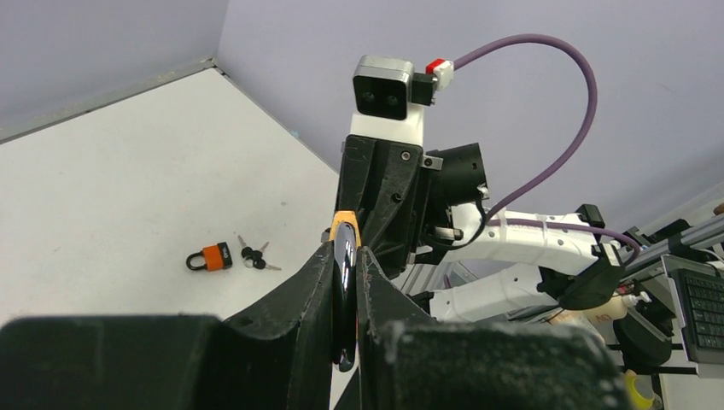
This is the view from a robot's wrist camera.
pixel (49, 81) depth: 64.0cm
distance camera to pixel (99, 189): 63.2cm
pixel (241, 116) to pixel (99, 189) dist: 35.3cm
